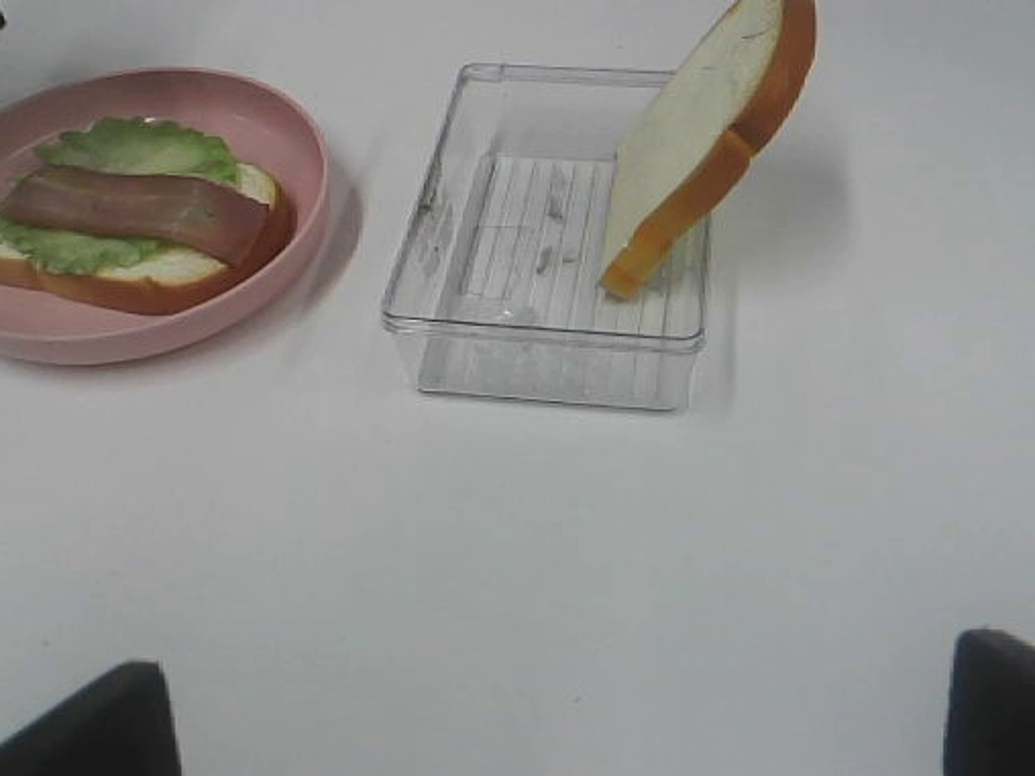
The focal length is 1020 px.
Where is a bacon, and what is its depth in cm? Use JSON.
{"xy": [190, 212], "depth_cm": 46.7}
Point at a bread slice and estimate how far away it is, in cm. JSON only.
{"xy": [693, 143], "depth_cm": 43.1}
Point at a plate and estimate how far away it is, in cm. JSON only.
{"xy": [23, 324], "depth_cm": 47.4}
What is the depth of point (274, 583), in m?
0.392
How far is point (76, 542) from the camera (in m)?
0.407
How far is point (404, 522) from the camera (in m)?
0.406
